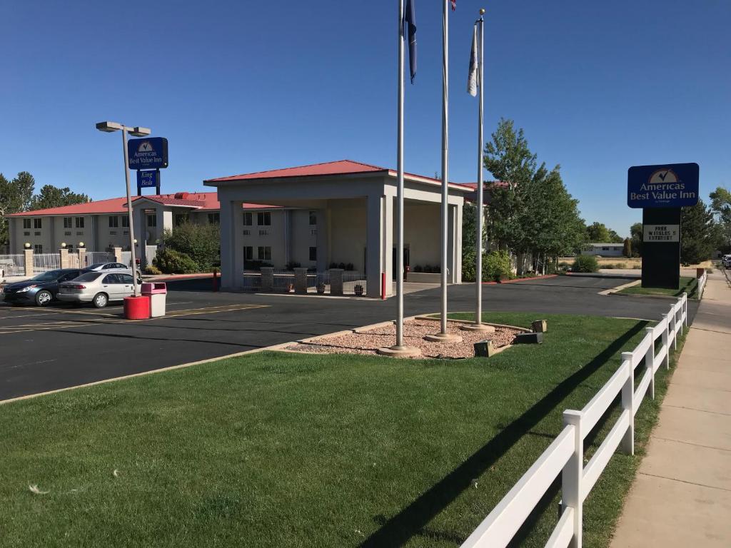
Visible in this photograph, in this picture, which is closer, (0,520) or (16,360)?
(0,520)

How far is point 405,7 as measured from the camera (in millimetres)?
11688

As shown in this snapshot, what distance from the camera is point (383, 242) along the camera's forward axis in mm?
27938

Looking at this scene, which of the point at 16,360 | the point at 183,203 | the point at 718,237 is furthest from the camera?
the point at 718,237

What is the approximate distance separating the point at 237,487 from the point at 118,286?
21.3 metres

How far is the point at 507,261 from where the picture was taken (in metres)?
39.6

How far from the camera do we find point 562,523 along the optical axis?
11.3 ft

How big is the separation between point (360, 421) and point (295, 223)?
138 feet

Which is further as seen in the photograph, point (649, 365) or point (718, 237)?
point (718, 237)

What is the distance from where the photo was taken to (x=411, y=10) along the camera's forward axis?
1159cm

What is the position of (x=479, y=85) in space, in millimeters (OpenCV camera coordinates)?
(2848, -4705, 14508)

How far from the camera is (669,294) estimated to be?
27641mm

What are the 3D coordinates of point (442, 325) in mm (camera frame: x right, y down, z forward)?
(1824, 1230, 13789)

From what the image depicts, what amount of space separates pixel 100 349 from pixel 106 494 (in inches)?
355

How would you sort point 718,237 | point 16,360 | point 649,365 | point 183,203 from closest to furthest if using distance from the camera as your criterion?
point 649,365
point 16,360
point 183,203
point 718,237

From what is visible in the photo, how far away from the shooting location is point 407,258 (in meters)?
39.6

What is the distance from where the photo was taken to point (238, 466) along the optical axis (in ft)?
17.4

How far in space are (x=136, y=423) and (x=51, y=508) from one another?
7.21 feet

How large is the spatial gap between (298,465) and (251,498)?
74 cm

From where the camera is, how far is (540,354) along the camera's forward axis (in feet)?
36.0

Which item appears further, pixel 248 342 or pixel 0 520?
pixel 248 342

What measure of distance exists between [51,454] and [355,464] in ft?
9.82

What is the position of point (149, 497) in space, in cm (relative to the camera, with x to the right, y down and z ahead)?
(-174, 180, 467)
